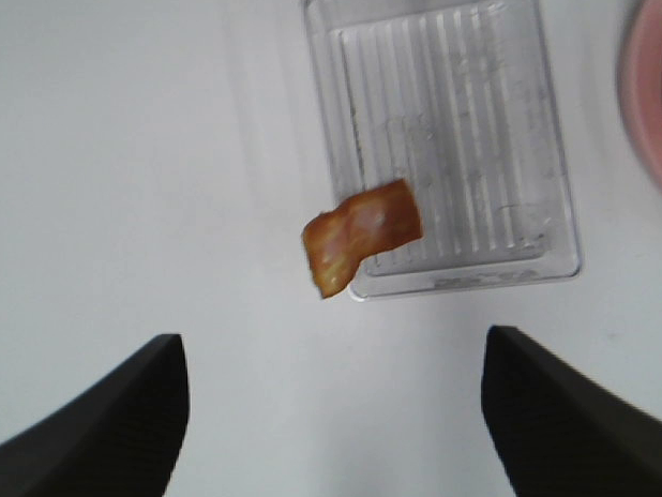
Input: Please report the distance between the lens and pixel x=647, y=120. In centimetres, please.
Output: approximately 32.1 centimetres
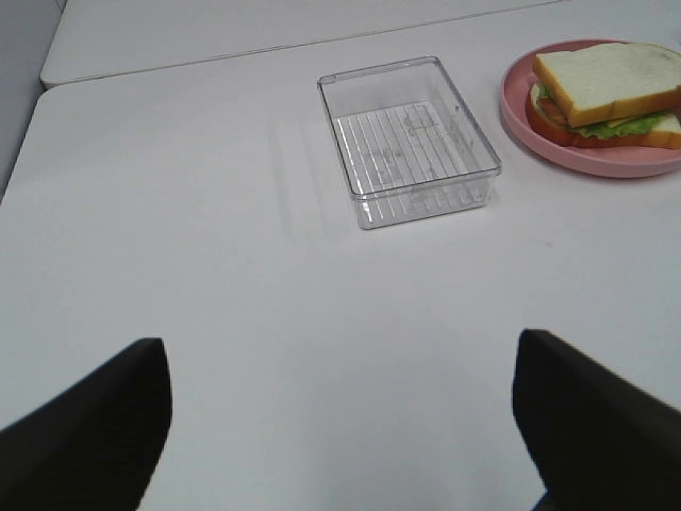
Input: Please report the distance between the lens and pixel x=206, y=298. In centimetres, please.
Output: approximately 44.0 centimetres
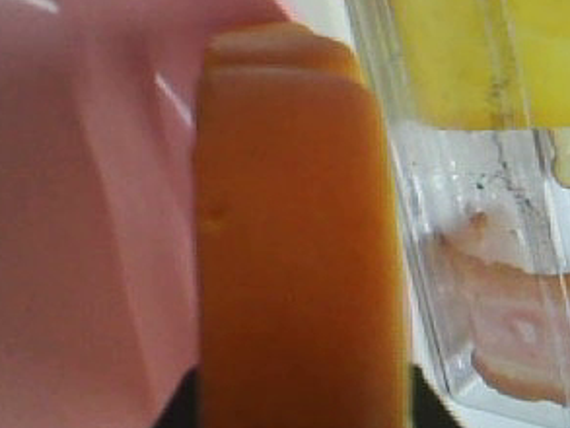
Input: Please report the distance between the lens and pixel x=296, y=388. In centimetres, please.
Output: approximately 8.1 centimetres
